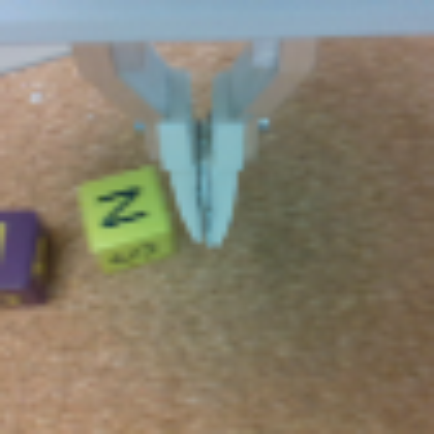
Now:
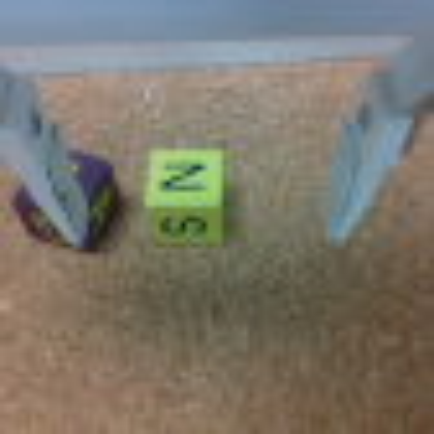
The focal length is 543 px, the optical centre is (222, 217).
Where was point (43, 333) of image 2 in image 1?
[27, 404]
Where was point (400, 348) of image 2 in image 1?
[362, 311]
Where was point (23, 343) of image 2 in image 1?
[8, 422]
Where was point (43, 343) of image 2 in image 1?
[31, 415]
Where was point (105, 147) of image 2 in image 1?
[10, 178]
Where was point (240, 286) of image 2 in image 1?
[204, 294]
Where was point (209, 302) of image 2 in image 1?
[180, 319]
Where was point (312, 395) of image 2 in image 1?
[301, 380]
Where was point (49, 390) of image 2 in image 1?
out of view
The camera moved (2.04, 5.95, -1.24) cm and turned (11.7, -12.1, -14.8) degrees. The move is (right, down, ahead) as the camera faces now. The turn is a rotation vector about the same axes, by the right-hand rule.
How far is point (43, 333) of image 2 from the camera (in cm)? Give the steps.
Match in image 1: (27, 404)
Lens distortion: small
Corrected for the turn = (27, 404) rotated by (-11.7, 12.1, 14.8) degrees = (82, 477)
Disparity in y = 477 - 333 = 144 px
Pixels from centre = 477 - 217 = 260 px
Depth = (focal length × move down - pixels from centre × move ahead) / disparity = (543 × 5.95 - 260 × (-1.24)) / 144 = (3230.85 - (-322.4)) / 144 = 3553.25 / 144 = 24.7 cm
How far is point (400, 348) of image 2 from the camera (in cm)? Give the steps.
Match in image 1: (362, 311)
Lens distortion: small
Corrected for the turn = (362, 311) rotated by (-11.7, 12.1, 14.8) degrees = (457, 498)
Disparity in y = 498 - 348 = 150 px
Pixels from centre = 498 - 217 = 281 px
Depth = (focal length × move down - pixels from centre × move ahead) / disparity = (543 × 5.95 - 281 × (-1.24)) / 150 = (3230.85 - (-348.44)) / 150 = 3579.29 / 150 = 23.9 cm
